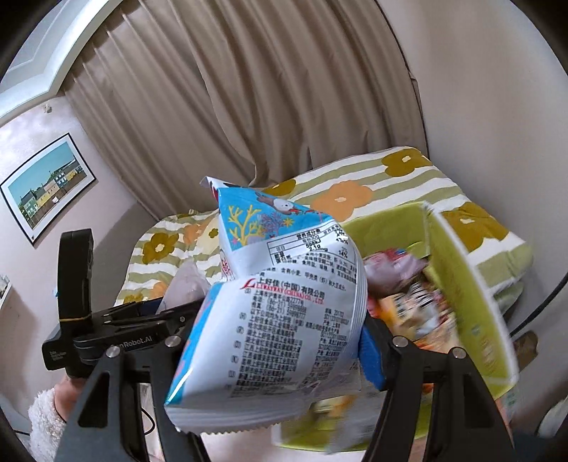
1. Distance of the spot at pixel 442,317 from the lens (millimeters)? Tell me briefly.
The spot at pixel 442,317 has a depth from the camera of 213 mm.
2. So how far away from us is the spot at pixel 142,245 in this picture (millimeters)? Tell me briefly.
The spot at pixel 142,245 is at a depth of 1315 mm.
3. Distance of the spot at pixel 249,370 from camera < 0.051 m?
no
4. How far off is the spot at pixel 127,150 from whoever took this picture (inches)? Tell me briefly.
The spot at pixel 127,150 has a depth from the camera of 49.5 in.
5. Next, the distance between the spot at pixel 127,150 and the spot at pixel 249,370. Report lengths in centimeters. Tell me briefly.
distance from the spot at pixel 127,150 to the spot at pixel 249,370 is roughly 185.6 cm
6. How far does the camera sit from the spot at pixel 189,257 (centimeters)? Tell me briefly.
The distance between the lens and the spot at pixel 189,257 is 117.9 cm.
